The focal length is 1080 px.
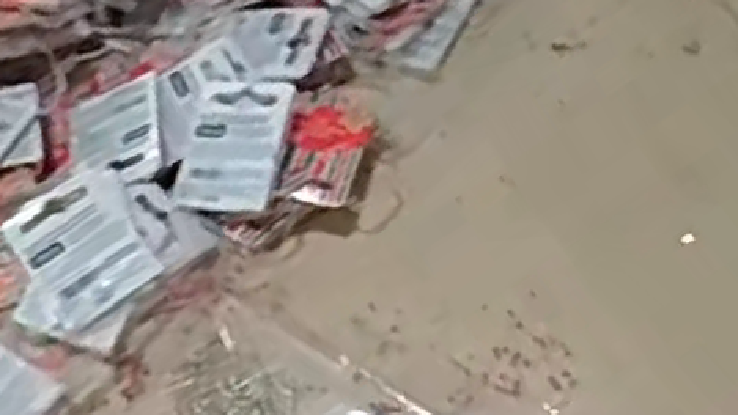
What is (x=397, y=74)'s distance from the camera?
0.506 m

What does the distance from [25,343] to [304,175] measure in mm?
132

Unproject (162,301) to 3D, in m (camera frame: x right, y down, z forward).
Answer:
(-0.084, 0.038, 0.439)

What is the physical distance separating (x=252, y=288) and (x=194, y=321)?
0.028 metres

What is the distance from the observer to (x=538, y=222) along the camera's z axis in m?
0.454

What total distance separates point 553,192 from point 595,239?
3.3 cm

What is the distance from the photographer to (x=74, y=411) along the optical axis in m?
0.421

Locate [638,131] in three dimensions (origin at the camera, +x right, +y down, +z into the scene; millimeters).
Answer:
(118, -33, 478)

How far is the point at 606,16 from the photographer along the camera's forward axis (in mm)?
514

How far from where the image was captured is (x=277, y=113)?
457 millimetres

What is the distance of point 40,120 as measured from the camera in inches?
18.87

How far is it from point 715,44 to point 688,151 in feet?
0.223

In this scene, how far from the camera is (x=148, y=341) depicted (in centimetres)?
43.6

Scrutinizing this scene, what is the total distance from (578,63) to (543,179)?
0.071 metres

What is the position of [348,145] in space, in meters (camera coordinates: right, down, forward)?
(-0.009, -0.026, 0.466)

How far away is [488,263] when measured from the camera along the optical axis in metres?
0.448

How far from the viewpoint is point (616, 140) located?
1.549 ft

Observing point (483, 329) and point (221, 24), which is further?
point (221, 24)

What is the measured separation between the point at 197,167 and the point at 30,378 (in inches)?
4.30

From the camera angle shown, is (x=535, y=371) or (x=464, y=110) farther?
(x=464, y=110)

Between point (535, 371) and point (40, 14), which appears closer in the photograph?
point (535, 371)
